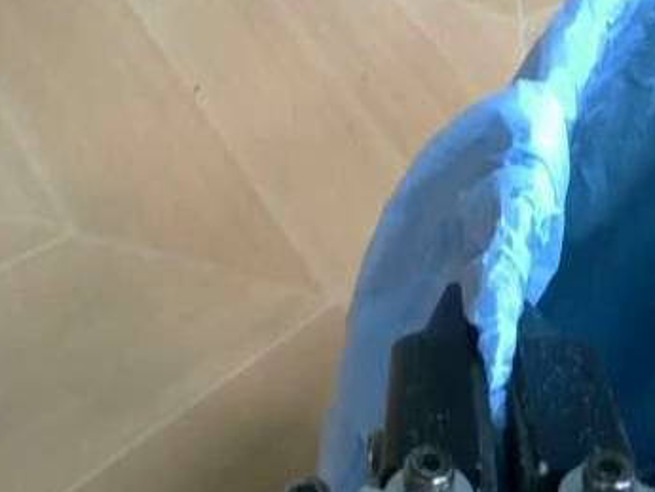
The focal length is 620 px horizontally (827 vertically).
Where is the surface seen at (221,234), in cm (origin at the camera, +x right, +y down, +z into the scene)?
(-8.4, -0.6, 53.0)

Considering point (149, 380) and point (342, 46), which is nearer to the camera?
point (149, 380)

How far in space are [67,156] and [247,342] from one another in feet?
0.626

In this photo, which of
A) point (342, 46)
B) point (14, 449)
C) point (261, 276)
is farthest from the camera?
point (342, 46)

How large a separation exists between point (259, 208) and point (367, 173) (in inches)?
4.30

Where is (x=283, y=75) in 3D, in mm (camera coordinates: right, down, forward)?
(-40, -126, 642)

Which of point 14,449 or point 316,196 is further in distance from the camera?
point 316,196

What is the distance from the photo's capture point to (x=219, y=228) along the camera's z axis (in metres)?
0.532

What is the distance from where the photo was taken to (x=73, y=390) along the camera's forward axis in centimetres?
44.3

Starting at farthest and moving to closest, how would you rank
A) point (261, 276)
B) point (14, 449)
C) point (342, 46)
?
point (342, 46) → point (261, 276) → point (14, 449)

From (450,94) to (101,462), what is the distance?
0.451 metres

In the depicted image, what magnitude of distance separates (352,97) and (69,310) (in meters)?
0.309

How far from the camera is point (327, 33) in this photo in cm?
69.0

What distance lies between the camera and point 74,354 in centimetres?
45.6

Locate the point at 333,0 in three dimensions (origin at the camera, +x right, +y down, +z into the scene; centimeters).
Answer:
(1.0, -20.6, 72.4)

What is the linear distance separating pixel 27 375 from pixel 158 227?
12.7cm

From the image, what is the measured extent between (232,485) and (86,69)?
1.062 ft

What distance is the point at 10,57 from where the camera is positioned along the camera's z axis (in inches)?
22.97

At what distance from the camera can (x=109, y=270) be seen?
1.622ft

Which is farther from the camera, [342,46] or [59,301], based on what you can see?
[342,46]

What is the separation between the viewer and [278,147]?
1.943 feet

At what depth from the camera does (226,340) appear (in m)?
0.481

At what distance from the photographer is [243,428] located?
448mm
